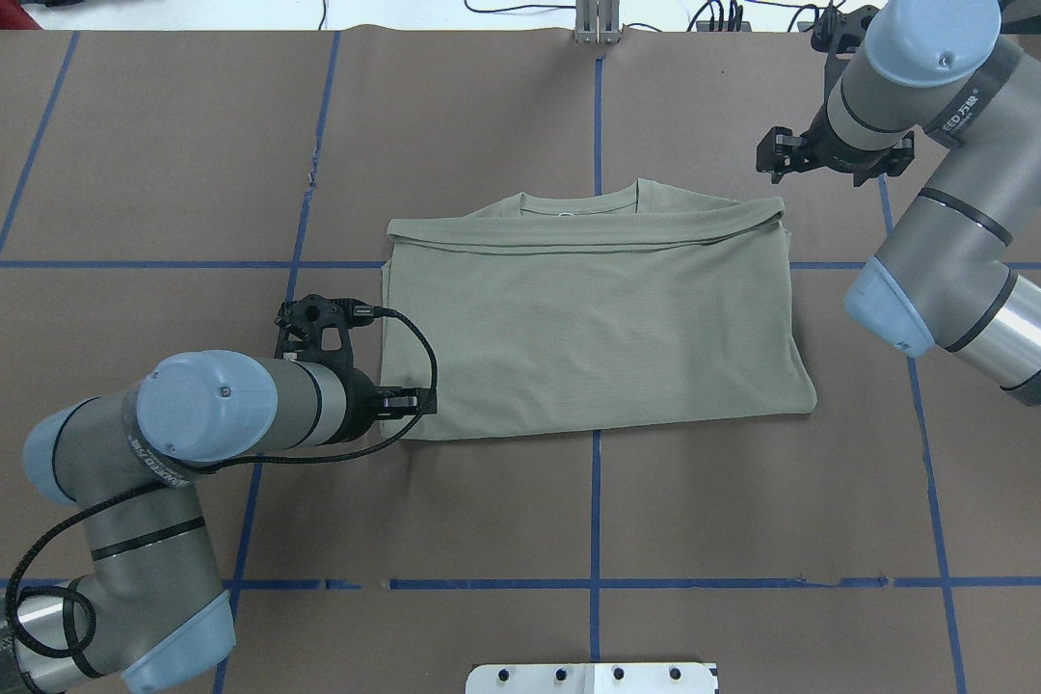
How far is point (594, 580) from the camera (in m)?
0.761
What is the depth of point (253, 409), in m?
0.474
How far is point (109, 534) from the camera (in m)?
0.481
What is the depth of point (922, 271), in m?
0.489
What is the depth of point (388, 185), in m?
0.936
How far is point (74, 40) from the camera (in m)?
1.026
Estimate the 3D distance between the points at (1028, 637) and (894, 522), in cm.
17.9
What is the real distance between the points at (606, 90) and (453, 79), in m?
0.231
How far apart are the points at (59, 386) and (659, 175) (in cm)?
81.0
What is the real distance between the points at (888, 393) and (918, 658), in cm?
30.1
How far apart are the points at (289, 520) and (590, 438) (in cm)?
36.1
